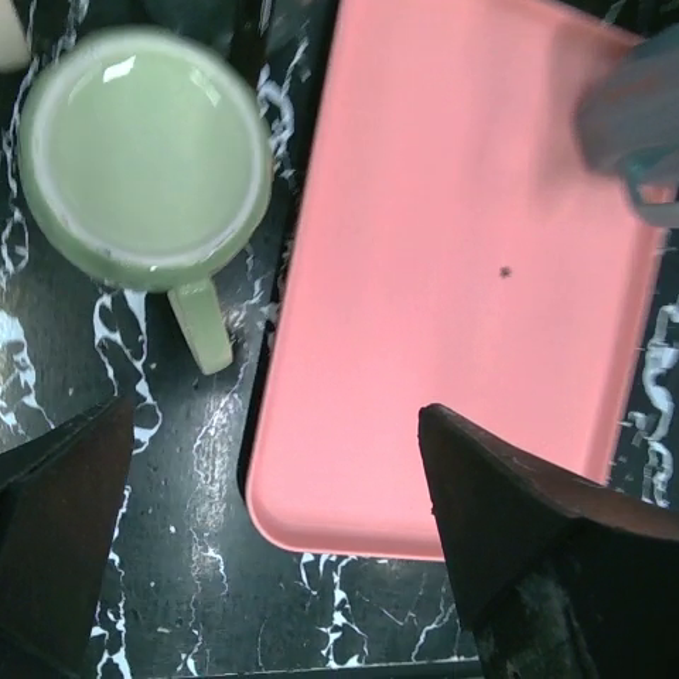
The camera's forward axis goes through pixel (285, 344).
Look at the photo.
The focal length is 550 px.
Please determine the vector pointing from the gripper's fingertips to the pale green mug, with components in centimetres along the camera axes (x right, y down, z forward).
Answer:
-4.1, -7.5, 2.3
